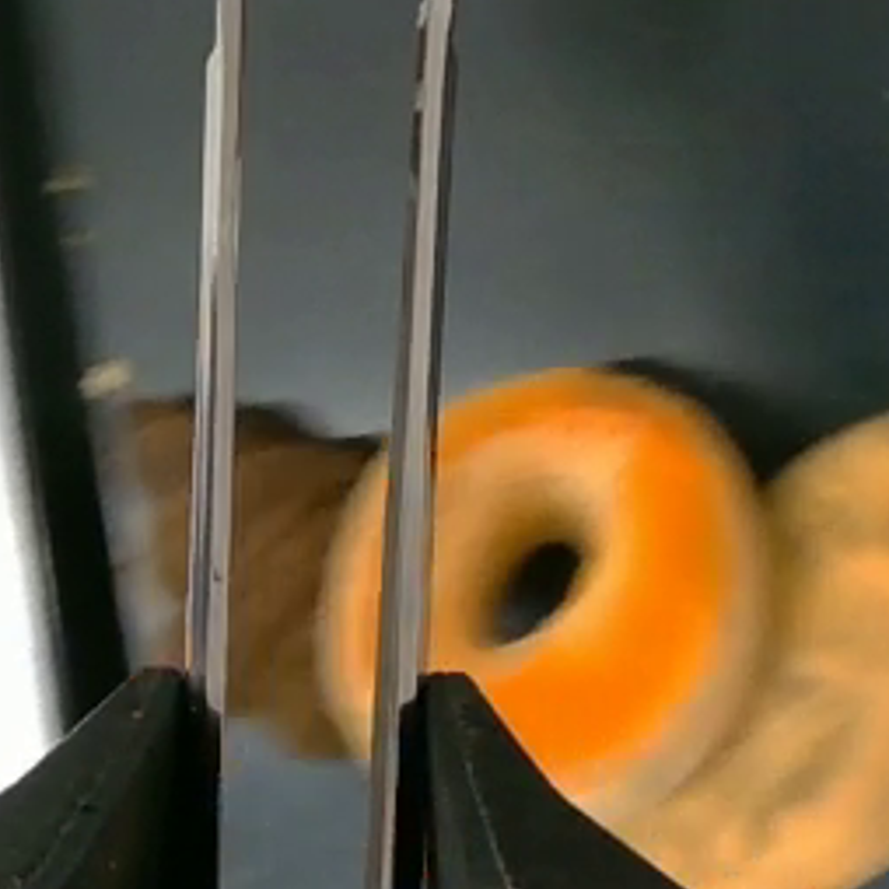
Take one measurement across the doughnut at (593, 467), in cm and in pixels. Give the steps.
True size ≈ 6.4 cm
Opposite edges: (430, 586), (769, 604)
Size in pixels = √((769 − 430)² + (604 − 586)²) = 339 px
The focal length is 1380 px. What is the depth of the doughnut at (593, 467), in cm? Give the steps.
Distance from the camera = focal length × true size / size in pixels = 1380 × 6.4 / 339 = 26.1 cm
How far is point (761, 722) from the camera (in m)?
0.266
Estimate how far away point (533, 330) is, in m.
0.319
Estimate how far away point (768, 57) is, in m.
0.295
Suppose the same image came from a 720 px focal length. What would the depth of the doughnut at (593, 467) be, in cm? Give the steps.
Distance from the camera = focal length × true size / size in pixels = 720 × 6.4 / 339 = 13.6 cm
